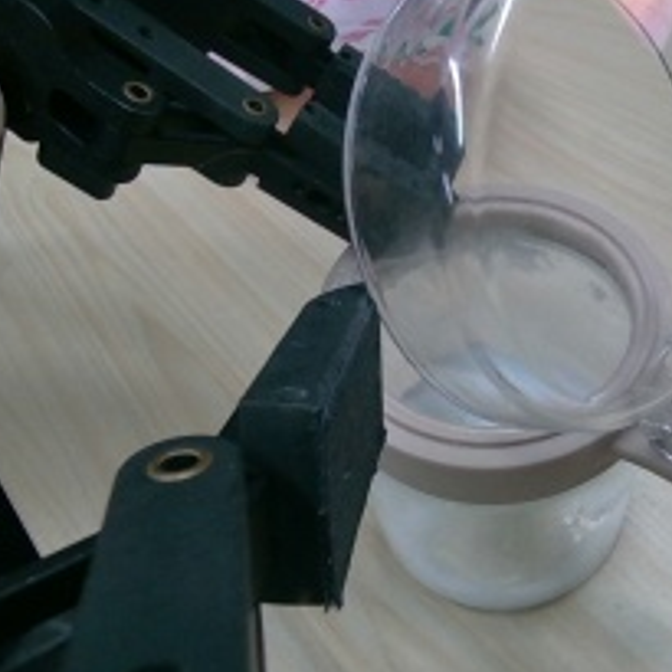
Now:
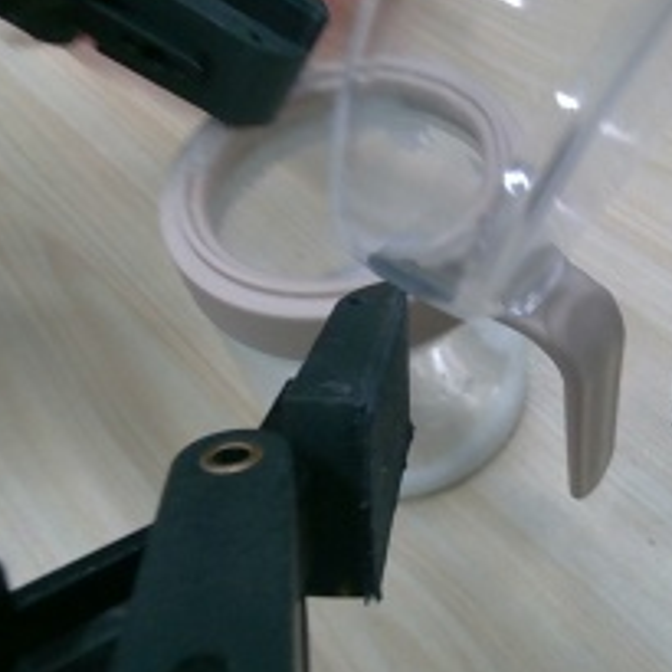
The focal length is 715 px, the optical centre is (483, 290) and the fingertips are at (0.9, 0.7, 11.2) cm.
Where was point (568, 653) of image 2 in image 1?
out of view
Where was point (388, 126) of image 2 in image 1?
[506, 250]
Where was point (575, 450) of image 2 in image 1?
out of view
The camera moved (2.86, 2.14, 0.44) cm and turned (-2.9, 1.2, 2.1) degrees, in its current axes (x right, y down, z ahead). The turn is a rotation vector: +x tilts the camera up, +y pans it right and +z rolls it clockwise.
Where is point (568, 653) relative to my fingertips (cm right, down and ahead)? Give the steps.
Match in image 1: out of view, so can't triangulate
Depth by eye ≈ 17.8 cm
Right of the camera = (x - centre x) × depth / focal length = (568 - 483) × 17.8 / 715 = 2.1 cm
Down from the camera = (y - centre y) × depth / focal length = (653 - 290) × 17.8 / 715 = 9.0 cm
From the fingertips = (right, down, depth) - fingertips = (2.1, 9.0, 17.8) - (0.9, 0.7, 11.2) = (1.2, 8.3, 6.6) cm
Is that point where the fingertips would close? no
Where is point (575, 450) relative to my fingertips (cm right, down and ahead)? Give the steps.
Match in image 1: out of view, so can't triangulate
Depth by eye ≈ 16.0 cm
Right of the camera = (x - centre x) × depth / focal length = (575 - 483) × 16.0 / 715 = 2.1 cm
Down from the camera = (y - centre y) × depth / focal length = (450 - 290) × 16.0 / 715 = 3.6 cm
From the fingertips = (right, down, depth) - fingertips = (2.1, 3.6, 16.0) - (0.9, 0.7, 11.2) = (1.2, 2.9, 4.8) cm
Is that point where the fingertips would close? no
